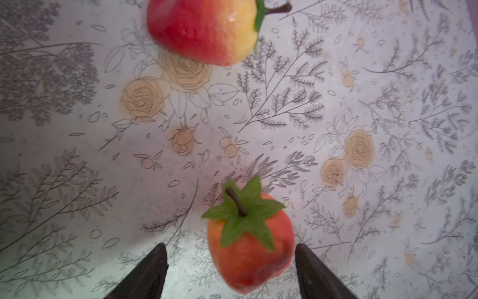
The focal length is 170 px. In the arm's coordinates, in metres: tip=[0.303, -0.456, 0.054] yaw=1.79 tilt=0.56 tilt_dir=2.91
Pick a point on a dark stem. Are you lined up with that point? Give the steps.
Dark stem: at (243, 212)
Spot straight below the gripper: (231, 252)
Error right in the picture: about 0.007 m
Error up in the picture: about 0.020 m
Picture right, in the arm's axes = (cos(yaw), sin(yaw)) = (cos(1.79), sin(1.79)) = (-0.217, 0.976)
Picture up, in the arm's axes = (-sin(yaw), cos(yaw)) = (-0.976, -0.217)
Move = error right * picture right + error up * picture up = 0.007 * (-0.217, 0.976) + 0.020 * (-0.976, -0.217) = (-0.021, 0.002) m
Goal = tip + move = (0.303, -0.456) + (-0.021, 0.002) = (0.282, -0.454) m
Distance to move = sqrt((-0.021)^2 + 0.002^2) = 0.021 m
Lined up (within 0.02 m)? 0.021 >= 0.02, so no
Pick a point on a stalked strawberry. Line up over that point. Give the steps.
Stalked strawberry: at (209, 30)
Spot straight below the gripper: (231, 252)
Error right in the picture: about -0.012 m
Error up in the picture: about 0.114 m
Picture right, in the arm's axes = (cos(yaw), sin(yaw)) = (cos(1.79), sin(1.79)) = (-0.217, 0.976)
Picture up, in the arm's axes = (-sin(yaw), cos(yaw)) = (-0.976, -0.217)
Move = error right * picture right + error up * picture up = -0.012 * (-0.217, 0.976) + 0.114 * (-0.976, -0.217) = (-0.109, -0.036) m
Goal = tip + move = (0.303, -0.456) + (-0.109, -0.036) = (0.194, -0.492) m
Distance to move = sqrt((-0.109)^2 + (-0.036)^2) = 0.115 m
Lined up already (within 0.02 m)? 0.115 >= 0.02, so no
